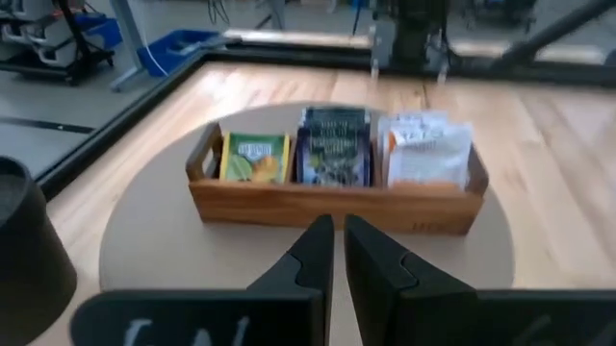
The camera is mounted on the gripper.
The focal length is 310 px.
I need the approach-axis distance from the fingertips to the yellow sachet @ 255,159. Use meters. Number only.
0.180

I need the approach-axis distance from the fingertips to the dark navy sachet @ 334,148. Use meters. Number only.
0.177

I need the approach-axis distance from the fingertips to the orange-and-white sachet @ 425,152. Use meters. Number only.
0.151

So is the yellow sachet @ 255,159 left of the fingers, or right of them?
left

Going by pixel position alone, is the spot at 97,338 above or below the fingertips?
below

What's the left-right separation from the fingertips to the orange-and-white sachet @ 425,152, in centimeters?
right 8.4

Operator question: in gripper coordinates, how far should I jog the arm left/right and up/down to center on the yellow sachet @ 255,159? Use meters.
left 0.062, down 0.029

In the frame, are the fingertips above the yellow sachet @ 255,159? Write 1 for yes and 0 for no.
0

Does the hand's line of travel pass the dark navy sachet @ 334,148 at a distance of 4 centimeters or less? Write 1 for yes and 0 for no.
1

